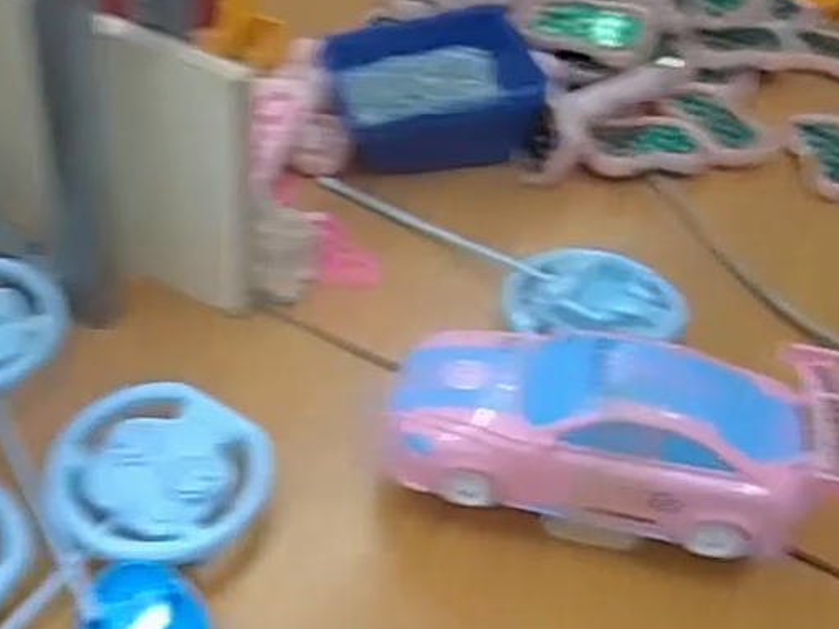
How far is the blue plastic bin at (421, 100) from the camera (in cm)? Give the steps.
Endpoints: (327, 89), (546, 89)
Actual size ≈ 15.1 cm
Size in the image = 546 − 327 = 219 px
Focal length ≈ 1050 px
Depth = focal length × actual size / size in the image = 1050 × 15.1 / 219 = 72.4 cm
